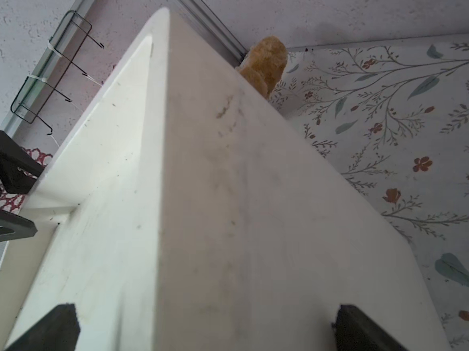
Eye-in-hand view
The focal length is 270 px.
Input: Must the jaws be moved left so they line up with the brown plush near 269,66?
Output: No.
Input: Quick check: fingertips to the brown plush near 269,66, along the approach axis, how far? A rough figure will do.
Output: 41 cm.
